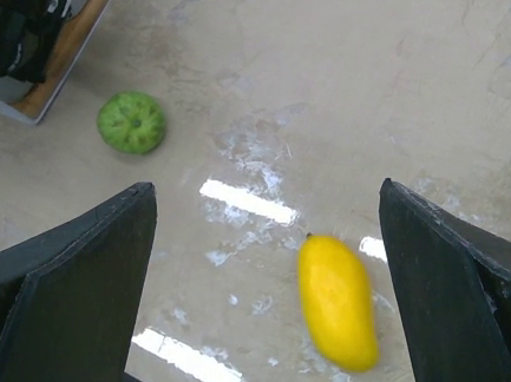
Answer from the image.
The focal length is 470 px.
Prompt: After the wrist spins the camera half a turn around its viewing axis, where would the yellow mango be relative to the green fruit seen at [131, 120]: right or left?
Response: left

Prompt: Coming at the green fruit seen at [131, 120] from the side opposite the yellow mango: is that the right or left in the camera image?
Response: left

